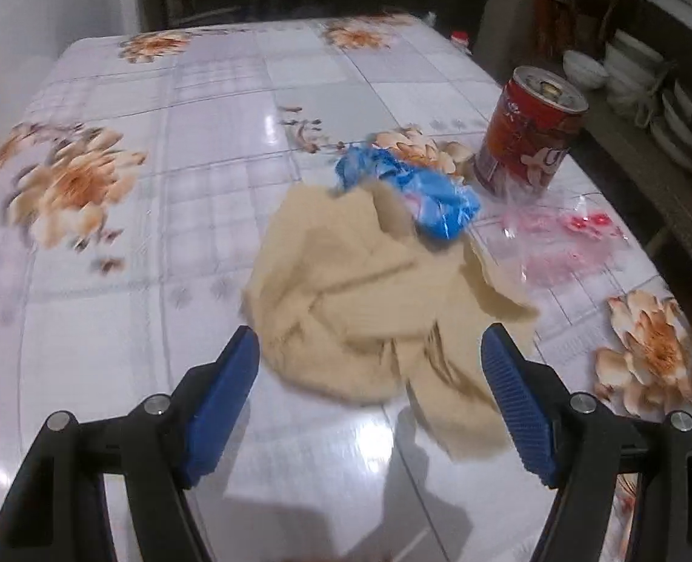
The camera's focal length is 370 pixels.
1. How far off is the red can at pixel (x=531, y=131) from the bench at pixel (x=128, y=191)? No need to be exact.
about 0.29 m
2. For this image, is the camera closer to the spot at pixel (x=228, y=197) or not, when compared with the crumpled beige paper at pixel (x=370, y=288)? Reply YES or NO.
NO
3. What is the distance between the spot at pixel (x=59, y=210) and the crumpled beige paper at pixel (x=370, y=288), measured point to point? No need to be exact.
about 0.23 m
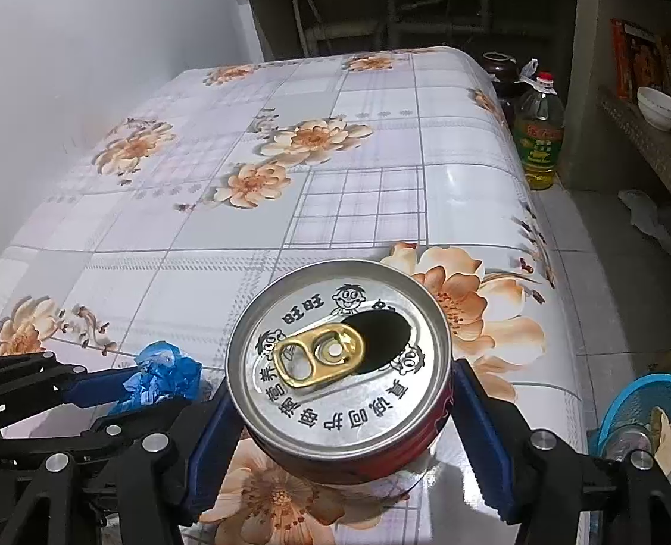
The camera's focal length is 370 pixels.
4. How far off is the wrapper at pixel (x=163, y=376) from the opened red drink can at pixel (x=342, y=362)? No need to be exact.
about 0.12 m
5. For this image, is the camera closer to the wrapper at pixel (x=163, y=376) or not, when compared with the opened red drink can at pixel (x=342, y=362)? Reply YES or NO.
NO
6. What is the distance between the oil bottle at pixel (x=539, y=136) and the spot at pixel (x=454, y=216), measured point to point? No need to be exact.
about 0.83 m
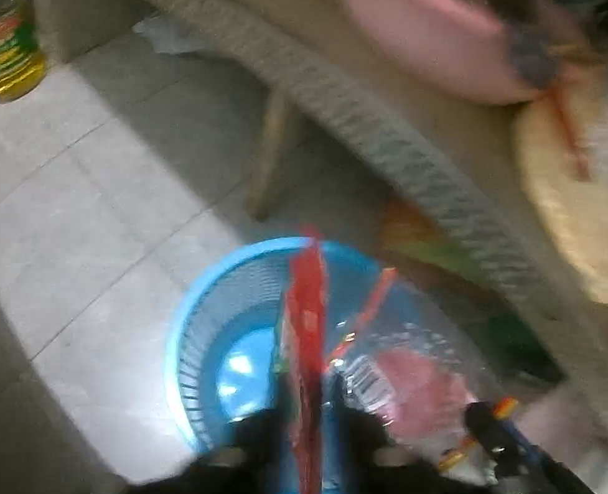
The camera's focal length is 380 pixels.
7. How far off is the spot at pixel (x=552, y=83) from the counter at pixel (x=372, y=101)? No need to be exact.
about 0.15 m
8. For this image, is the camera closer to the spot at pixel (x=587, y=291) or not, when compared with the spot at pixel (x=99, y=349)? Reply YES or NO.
YES
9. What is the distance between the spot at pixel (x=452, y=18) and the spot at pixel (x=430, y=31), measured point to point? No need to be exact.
about 0.03 m
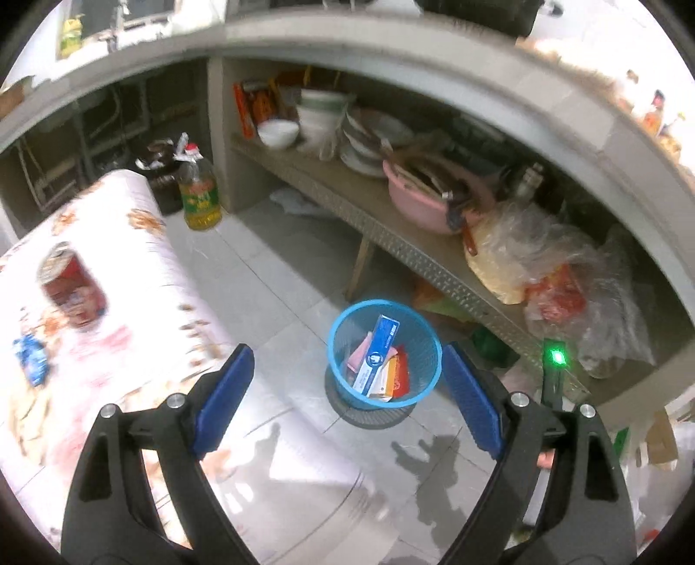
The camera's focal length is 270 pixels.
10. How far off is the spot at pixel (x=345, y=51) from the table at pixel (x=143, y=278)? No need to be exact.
about 0.47 m
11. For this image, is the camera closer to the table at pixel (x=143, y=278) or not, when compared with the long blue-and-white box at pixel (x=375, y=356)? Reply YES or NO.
YES
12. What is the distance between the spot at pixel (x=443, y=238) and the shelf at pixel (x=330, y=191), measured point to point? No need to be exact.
about 0.29 m
